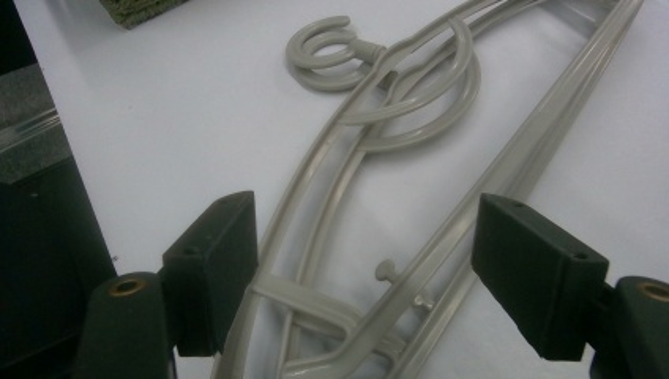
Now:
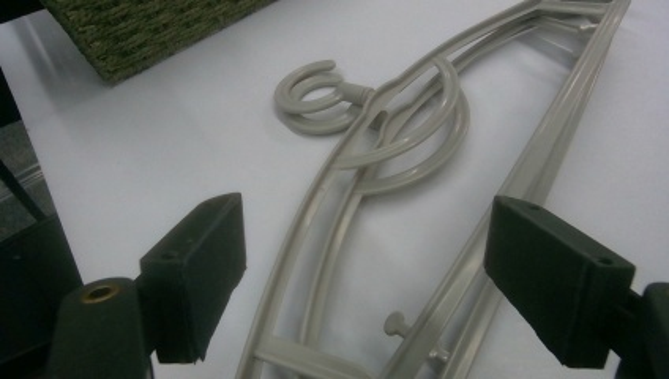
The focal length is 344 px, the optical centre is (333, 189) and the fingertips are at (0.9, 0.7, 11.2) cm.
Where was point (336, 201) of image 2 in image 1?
[340, 156]
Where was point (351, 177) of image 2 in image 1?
[356, 133]
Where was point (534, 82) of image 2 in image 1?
[550, 51]
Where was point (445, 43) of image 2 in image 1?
[464, 4]
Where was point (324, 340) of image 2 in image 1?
[318, 281]
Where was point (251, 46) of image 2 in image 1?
out of view
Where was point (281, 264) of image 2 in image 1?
[282, 210]
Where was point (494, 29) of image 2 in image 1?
out of view
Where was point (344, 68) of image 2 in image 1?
[358, 25]
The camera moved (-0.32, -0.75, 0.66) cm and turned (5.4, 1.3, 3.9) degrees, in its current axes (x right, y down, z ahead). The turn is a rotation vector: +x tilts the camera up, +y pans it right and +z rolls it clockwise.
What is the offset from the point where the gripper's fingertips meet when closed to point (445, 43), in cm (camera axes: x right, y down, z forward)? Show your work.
Same point in image 1: (464, 4)
Lens distortion: small
Corrected for the turn = (464, 4) rotated by (-5.4, -1.3, -3.9) degrees = (438, 37)
Parallax in x = 438 − 445 = -7 px, too small to triangulate
Estimated depth ≈ 25.3 cm
Right of the camera = (x − centre x) × depth ÷ focal length = (445 − 333) × 25.3 ÷ 344 = 8.2 cm
Down from the camera = (y − centre y) × depth ÷ focal length = (43 − 189) × 25.3 ÷ 344 = -10.7 cm
Offset = (right, down, depth) − fingertips = (8.2, -10.7, 25.3) − (0.9, 0.7, 11.2) = (7.3, -11.4, 14.1) cm
Between the fingers? no
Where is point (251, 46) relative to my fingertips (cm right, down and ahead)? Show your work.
Same point in image 1: out of view, so can't triangulate
Estimated depth ≈ 31.2 cm
Right of the camera = (x − centre x) × depth ÷ focal length = (251 − 333) × 31.2 ÷ 344 = -7.4 cm
Down from the camera = (y − centre y) × depth ÷ focal length = (46 − 189) × 31.2 ÷ 344 = -13.0 cm
Offset = (right, down, depth) − fingertips = (-7.4, -13.0, 31.2) − (0.9, 0.7, 11.2) = (-8.3, -13.7, 20.0) cm
Between the fingers? no
